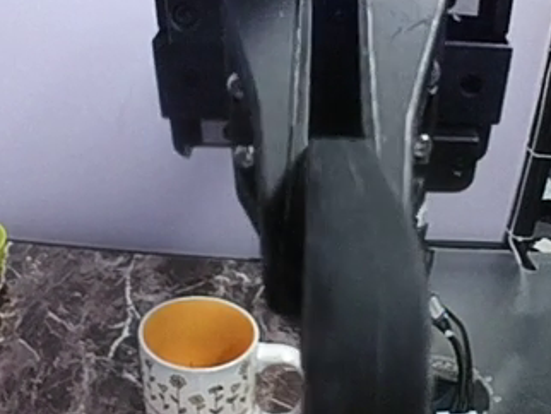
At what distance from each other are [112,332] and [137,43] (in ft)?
1.132

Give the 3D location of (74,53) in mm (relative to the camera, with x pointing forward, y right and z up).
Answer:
(699, -257, 190)

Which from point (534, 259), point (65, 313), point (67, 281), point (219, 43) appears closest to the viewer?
point (219, 43)

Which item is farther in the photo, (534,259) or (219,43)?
(534,259)

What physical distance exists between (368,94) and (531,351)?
579 mm

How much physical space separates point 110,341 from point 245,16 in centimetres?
51.0

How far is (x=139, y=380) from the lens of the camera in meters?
0.530

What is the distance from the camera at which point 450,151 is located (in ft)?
0.546

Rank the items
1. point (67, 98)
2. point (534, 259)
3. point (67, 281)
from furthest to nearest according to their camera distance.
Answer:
point (534, 259) > point (67, 98) > point (67, 281)

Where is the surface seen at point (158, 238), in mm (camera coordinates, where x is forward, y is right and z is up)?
(808, -163, -44)

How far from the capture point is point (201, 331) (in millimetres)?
457

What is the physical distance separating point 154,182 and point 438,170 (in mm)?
637

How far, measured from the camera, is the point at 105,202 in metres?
0.786

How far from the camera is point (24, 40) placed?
691 mm

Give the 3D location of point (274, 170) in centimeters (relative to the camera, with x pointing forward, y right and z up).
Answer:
(10.3, 0.0, 0.6)

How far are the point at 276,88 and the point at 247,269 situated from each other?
0.618 meters

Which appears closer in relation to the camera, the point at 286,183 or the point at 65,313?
the point at 286,183

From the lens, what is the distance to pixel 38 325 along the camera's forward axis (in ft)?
1.911

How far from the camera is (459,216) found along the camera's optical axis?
2.634 ft

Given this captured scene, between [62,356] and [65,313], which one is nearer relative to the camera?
[62,356]

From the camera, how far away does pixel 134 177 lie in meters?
0.770

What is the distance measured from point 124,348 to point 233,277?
17.7 cm

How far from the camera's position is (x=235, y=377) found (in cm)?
39.7
